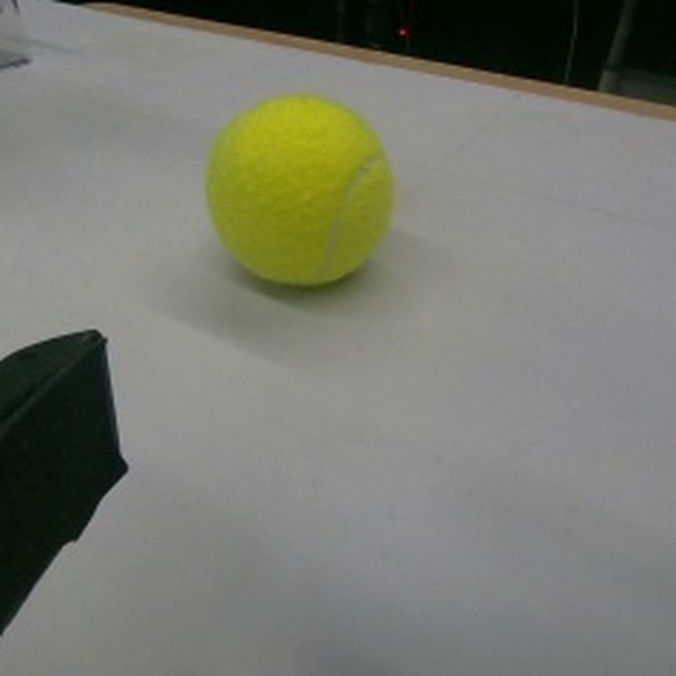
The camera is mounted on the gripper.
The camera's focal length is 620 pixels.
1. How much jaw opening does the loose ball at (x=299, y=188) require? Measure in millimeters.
about 63mm
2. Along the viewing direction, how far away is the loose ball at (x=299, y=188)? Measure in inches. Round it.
about 8in
